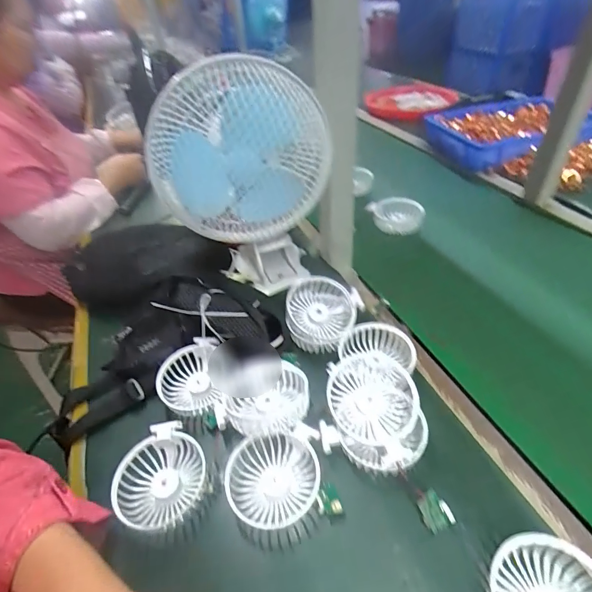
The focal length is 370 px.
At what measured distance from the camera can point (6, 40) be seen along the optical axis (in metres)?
0.653

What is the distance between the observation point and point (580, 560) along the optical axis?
281 mm

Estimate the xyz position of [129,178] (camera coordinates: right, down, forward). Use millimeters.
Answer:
(-425, -302, 942)

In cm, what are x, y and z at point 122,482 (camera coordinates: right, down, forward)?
(-17.6, 18.9, 37.2)

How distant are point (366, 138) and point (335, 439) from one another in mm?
864

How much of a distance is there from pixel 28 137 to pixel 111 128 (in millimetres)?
409

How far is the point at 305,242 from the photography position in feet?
2.206

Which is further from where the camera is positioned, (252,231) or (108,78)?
(108,78)

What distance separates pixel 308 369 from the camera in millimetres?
478

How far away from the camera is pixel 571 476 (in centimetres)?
48.9

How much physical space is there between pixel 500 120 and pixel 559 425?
77.0cm

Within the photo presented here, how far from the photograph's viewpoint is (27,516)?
0.899 ft

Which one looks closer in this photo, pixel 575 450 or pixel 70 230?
pixel 575 450

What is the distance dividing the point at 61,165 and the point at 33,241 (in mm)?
170

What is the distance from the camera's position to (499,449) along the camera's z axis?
37.7 cm

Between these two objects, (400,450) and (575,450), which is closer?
(400,450)

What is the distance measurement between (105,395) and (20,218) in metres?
0.466

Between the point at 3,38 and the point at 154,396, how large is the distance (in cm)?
69.6

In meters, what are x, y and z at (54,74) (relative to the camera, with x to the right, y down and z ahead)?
(-0.879, -0.805, 1.337)

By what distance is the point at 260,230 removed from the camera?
51.3 centimetres

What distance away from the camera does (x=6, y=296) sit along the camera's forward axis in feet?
2.895

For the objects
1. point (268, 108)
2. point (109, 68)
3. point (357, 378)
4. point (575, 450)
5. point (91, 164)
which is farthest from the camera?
point (109, 68)

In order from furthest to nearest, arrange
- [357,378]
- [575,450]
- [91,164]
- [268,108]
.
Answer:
[91,164]
[575,450]
[357,378]
[268,108]
